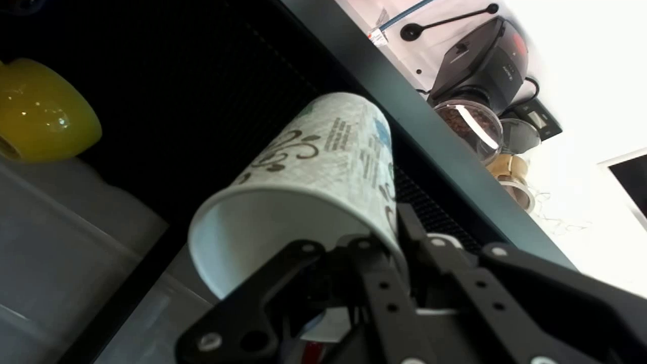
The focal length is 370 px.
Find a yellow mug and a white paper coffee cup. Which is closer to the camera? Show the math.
Yellow mug: at (45, 111), depth ≈ 32.3 cm
White paper coffee cup: at (324, 156), depth ≈ 14.9 cm
Depths: 14.9 < 32.3
Closer: white paper coffee cup
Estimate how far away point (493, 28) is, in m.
0.737
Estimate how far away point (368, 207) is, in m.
0.134
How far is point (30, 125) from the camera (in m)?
0.317
